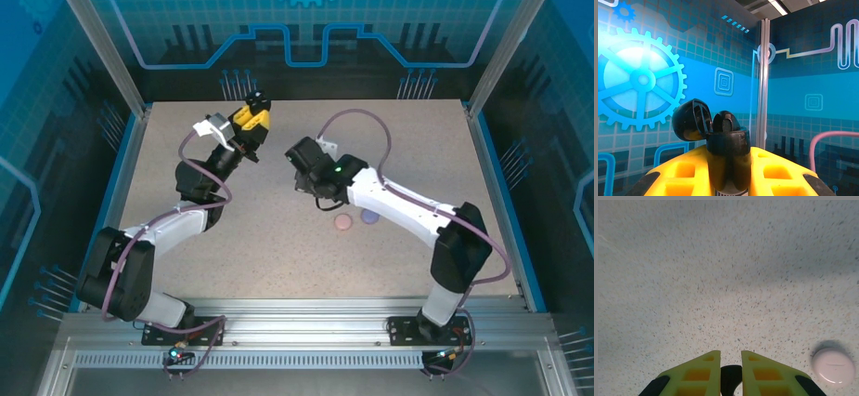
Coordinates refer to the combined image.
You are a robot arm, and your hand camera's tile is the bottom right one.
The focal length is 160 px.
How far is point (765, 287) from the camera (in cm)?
26.3
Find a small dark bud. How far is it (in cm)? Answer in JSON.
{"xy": [731, 380], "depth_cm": 9.0}
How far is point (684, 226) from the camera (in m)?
0.33
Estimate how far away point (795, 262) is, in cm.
25.6
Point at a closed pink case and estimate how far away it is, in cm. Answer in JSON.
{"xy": [833, 366], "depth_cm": 20.4}
